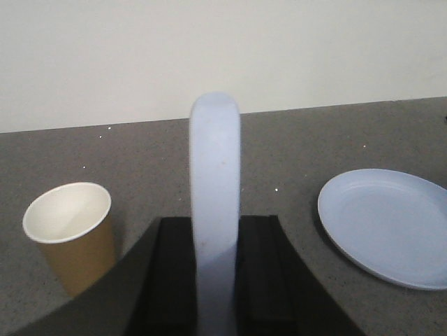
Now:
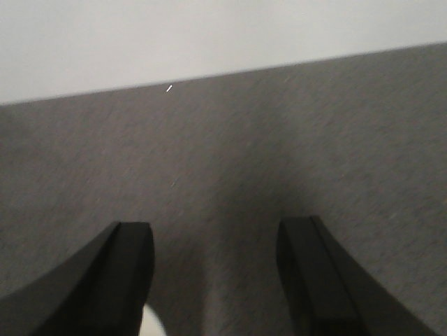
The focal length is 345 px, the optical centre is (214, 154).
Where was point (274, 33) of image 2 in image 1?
[179, 98]
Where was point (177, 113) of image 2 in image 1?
[110, 144]
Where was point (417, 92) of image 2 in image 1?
[263, 135]
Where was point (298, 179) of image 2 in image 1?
hidden
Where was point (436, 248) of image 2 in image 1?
[264, 201]
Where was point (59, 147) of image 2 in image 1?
[14, 162]
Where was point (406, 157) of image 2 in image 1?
[254, 163]
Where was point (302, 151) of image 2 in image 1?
hidden
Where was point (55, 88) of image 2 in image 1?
[13, 127]
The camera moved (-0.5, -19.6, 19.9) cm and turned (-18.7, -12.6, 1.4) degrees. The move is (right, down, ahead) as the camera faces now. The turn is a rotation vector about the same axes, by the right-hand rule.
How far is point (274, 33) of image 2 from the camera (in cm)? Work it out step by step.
Match in image 1: (179, 98)
Lens distortion: small
Without the rotation = (179, 98) rotated by (18.7, 12.6, -1.4) degrees = (253, -29)
Disparity in y = -29 - 33 = -62 px
Pixels from centre = -29 - 154 = -183 px
Depth = (focal length * move down - pixels from centre * move ahead) / disparity = (345 * (-19.6) - (-183) * 19.9) / (-62) = (-6762 - (-3641.7)) / (-62) = -3120.3 / (-62) = 50.3 cm
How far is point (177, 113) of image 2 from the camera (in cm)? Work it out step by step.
Match in image 1: (110, 144)
Lens distortion: small
Without the rotation = (110, 144) rotated by (18.7, 12.6, -1.4) degrees = (184, 30)
Disparity in y = 30 - 113 = -83 px
Pixels from centre = 30 - 154 = -124 px
Depth = (focal length * move down - pixels from centre * move ahead) / disparity = (345 * (-19.6) - (-124) * 19.9) / (-83) = (-6762 - (-2467.6)) / (-83) = -4294.4 / (-83) = 51.7 cm
